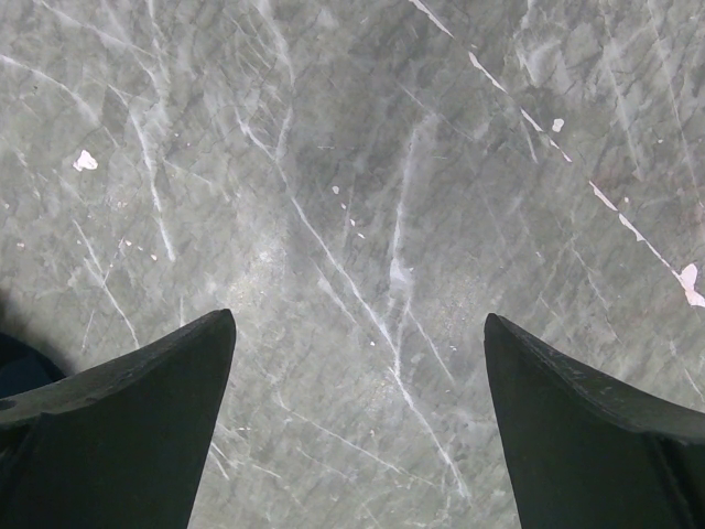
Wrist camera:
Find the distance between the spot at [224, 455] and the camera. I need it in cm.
Somewhere near 31.2 cm.
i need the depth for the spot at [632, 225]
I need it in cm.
Somewhere near 27.0 cm.
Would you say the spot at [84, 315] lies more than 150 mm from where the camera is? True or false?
True.
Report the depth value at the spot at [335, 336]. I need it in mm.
I'd say 290 mm.
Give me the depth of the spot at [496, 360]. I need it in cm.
Roughly 13.1 cm.
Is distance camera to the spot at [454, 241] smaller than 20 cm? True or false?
False.
